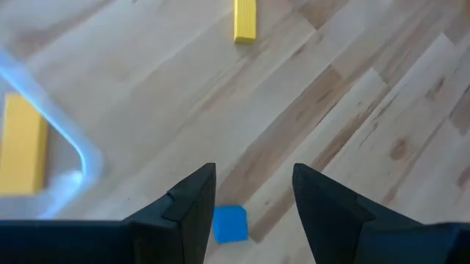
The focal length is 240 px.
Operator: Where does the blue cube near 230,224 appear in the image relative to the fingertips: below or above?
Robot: The blue cube near 230,224 appears below the fingertips in the image.
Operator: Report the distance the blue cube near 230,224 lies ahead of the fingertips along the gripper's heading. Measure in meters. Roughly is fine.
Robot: Approx. 0.10 meters.
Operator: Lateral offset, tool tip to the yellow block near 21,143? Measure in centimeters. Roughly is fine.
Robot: 21 centimeters to the left, more or less.
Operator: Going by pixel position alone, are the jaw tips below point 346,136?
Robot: Yes.
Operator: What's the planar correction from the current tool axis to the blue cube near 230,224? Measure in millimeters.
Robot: You'd move 16 millimeters to the left and 112 millimeters down.
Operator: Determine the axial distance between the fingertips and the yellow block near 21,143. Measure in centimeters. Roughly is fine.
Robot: It's 10 centimeters.
